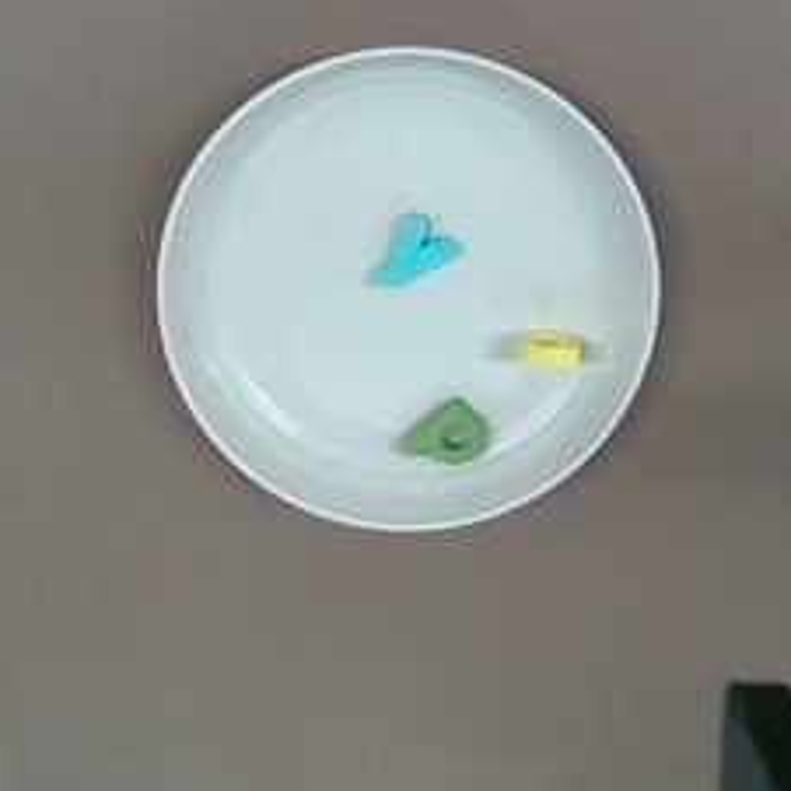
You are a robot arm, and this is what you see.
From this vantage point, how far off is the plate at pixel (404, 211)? 22 inches
